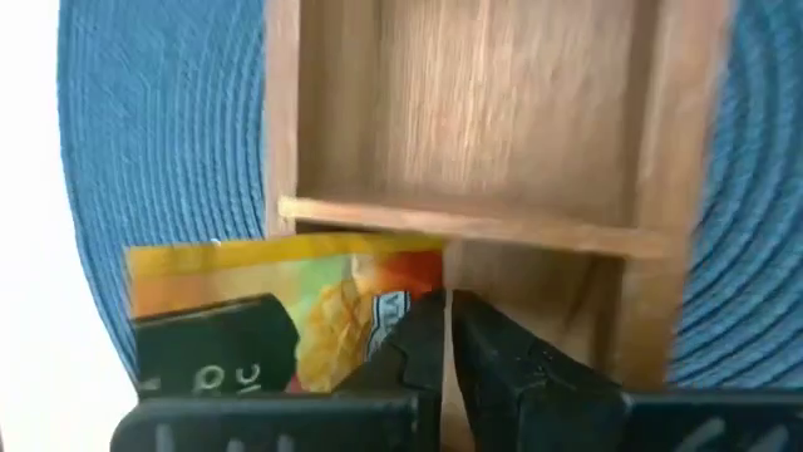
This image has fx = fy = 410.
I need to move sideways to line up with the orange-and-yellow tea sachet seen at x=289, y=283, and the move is 32 millimetres left.
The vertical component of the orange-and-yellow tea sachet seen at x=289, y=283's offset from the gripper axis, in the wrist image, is 19 millimetres up.
